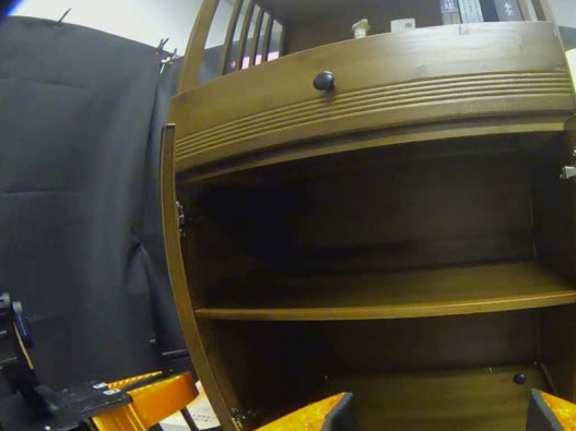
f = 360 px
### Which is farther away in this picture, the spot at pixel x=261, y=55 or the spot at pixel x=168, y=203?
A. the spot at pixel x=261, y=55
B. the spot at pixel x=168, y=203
A.

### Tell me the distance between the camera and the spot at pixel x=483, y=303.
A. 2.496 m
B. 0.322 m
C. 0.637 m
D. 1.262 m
B.

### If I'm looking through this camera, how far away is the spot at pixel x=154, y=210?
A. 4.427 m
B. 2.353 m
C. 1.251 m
C.

